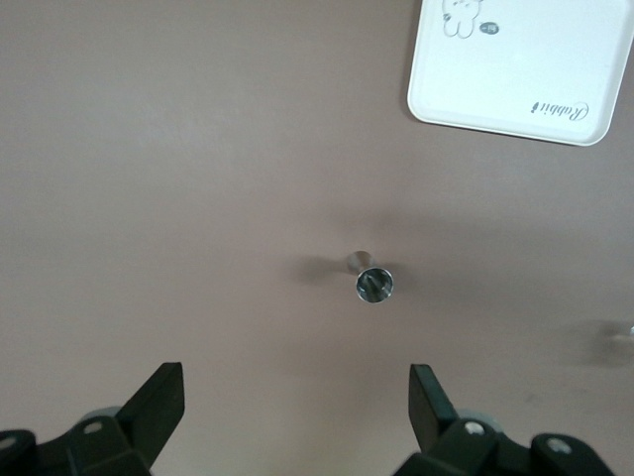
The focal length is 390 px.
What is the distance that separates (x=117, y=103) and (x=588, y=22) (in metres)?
0.679

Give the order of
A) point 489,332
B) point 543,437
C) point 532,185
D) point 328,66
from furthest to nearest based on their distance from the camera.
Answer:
point 489,332 > point 532,185 > point 328,66 > point 543,437

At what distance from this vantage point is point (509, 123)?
0.565 m

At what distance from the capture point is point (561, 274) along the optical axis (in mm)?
616

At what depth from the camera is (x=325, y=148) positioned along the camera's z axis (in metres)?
0.561

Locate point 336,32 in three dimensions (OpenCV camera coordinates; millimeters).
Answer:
(23, -293, 532)

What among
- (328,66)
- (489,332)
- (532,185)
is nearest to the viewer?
(328,66)

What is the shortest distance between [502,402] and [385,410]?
203mm

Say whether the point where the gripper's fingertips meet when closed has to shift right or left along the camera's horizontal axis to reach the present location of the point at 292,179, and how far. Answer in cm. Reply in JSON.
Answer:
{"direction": "left", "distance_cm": 3.0}

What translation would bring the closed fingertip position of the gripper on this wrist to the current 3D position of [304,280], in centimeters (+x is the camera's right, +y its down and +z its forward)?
(-1.4, -0.3, 43.3)

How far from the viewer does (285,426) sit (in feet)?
2.112

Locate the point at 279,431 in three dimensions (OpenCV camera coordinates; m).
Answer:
(-0.068, 0.320, 0.645)

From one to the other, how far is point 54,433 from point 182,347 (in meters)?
0.263

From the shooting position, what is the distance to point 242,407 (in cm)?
63.3

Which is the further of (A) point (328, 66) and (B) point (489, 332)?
(B) point (489, 332)

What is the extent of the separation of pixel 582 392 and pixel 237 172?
2.257 feet

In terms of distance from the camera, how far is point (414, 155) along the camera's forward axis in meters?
0.570

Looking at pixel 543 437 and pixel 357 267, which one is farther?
pixel 357 267

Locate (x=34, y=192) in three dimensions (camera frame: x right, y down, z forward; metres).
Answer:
(-0.415, -0.072, 0.552)

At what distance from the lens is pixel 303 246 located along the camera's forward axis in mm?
587

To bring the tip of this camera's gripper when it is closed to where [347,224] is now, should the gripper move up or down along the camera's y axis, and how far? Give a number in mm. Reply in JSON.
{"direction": "up", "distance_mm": 89}

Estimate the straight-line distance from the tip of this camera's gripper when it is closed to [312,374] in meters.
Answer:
0.488

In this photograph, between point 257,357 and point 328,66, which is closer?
point 328,66

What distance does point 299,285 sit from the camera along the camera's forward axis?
0.598 metres

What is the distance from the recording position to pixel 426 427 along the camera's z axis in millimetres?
129

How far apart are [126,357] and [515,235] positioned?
645mm

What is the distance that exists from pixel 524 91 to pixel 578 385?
0.499 m
